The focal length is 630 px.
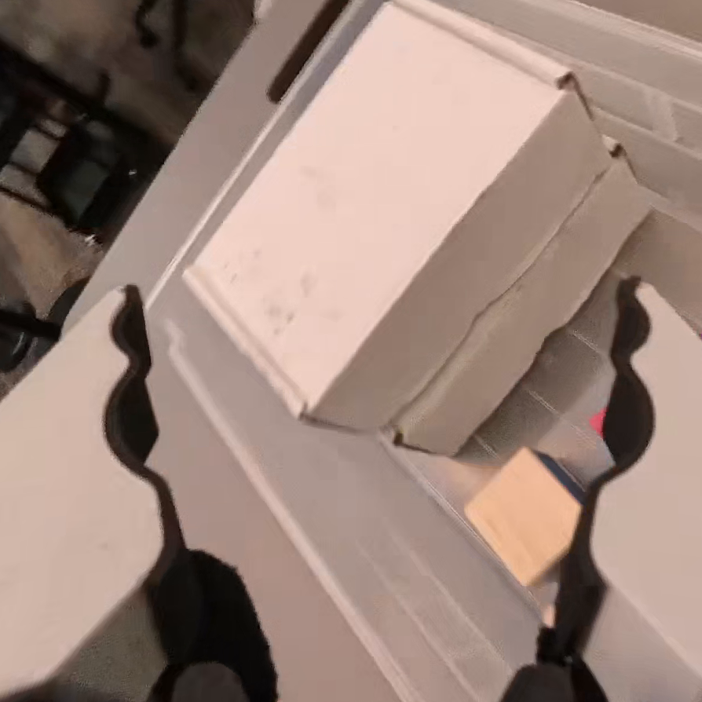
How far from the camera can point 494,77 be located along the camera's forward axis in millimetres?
229

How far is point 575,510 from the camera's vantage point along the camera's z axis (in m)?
0.237

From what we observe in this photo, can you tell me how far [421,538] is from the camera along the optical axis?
277 mm

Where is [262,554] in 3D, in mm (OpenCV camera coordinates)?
(-49, 119, 374)

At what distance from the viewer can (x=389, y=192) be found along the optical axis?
0.798 feet

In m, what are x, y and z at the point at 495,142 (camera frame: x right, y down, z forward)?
(0.052, -0.074, 0.220)

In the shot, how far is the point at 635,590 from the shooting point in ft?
0.217

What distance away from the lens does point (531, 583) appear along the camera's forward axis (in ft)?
0.794

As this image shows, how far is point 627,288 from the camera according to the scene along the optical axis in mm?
121

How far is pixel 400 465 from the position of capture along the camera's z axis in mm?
332

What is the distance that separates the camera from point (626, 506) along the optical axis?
7.6 cm
